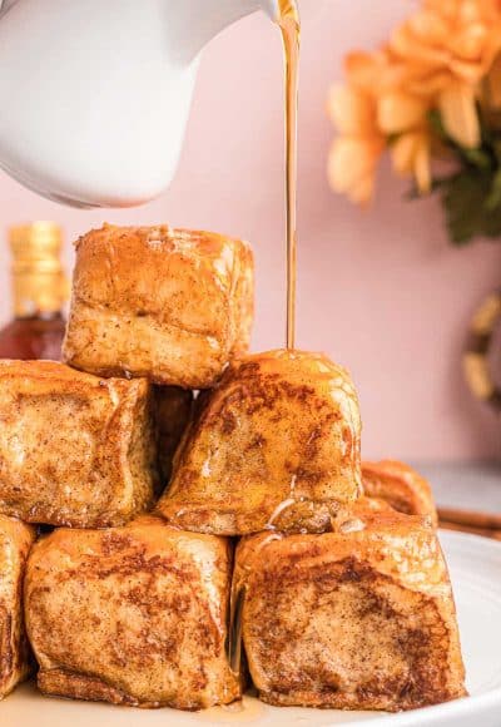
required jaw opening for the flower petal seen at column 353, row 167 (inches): 0.9
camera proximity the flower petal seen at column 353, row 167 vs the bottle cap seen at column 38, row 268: bottle cap
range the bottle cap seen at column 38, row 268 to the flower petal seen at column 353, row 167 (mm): 208
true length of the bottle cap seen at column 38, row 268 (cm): 4.0
